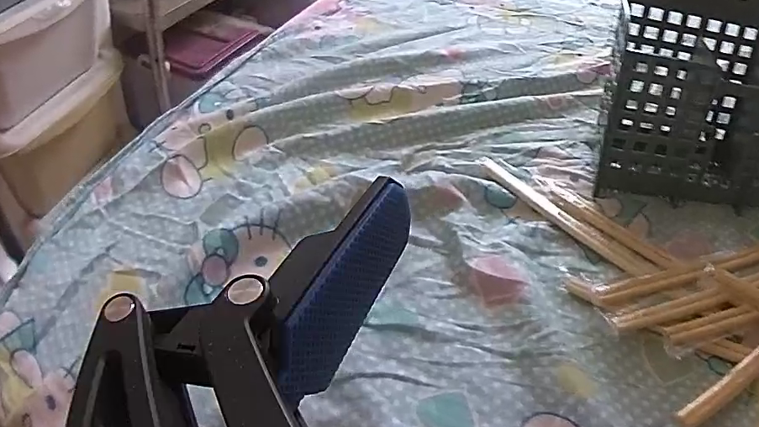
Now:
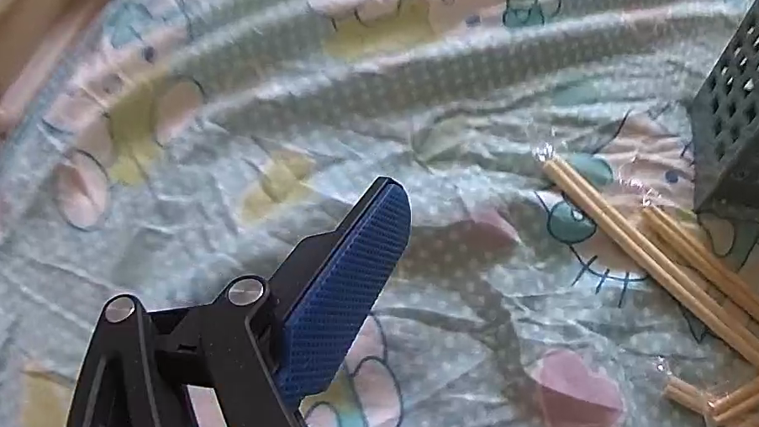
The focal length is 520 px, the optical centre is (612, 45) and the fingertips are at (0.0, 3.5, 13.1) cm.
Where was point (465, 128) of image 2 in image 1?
[434, 154]
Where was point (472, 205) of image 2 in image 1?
[436, 179]
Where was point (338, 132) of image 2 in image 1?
[355, 156]
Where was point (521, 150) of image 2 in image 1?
[470, 164]
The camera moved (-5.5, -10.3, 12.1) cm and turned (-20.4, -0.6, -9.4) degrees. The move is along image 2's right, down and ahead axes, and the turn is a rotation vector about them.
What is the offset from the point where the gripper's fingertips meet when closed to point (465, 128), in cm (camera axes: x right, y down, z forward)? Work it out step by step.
In image 1: (434, 154)
Lens distortion: small
Corrected for the turn = (434, 154) rotated by (20.4, 0.6, 9.4) degrees = (440, -63)
Parallax in y = -63 - 128 = -191 px
Pixels from centre = -63 - 45 = -108 px
Depth = (focal length * move down - pixels from centre * move ahead) / parallax = (520 * (-10.3) - (-108) * 12.1) / (-191) = (-5356 - (-1306.8)) / (-191) = -4049.2 / (-191) = 21.2 cm
Right of the camera ≈ -6.2 cm
Down from the camera ≈ 3.5 cm
Offset = (right, down, depth) - fingertips = (-6.2, 3.5, 21.2) - (0.0, 3.5, 13.1) = (-6.2, 0.0, 8.1) cm
Between the fingers? no
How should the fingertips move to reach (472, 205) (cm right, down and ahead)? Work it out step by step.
In image 1: (436, 179)
Lens distortion: small
Corrected for the turn = (436, 179) rotated by (20.4, 0.6, 9.4) degrees = (441, -38)
Parallax in y = -38 - 205 = -243 px
Pixels from centre = -38 - 45 = -83 px
Depth = (focal length * move down - pixels from centre * move ahead) / parallax = (520 * (-10.3) - (-83) * 12.1) / (-243) = (-5356 - (-1004.3)) / (-243) = -4351.7 / (-243) = 17.9 cm
Right of the camera ≈ -5.1 cm
Down from the camera ≈ 5.9 cm
Offset = (right, down, depth) - fingertips = (-5.1, 5.9, 17.9) - (0.0, 3.5, 13.1) = (-5.1, 2.4, 4.8) cm
Between the fingers? no
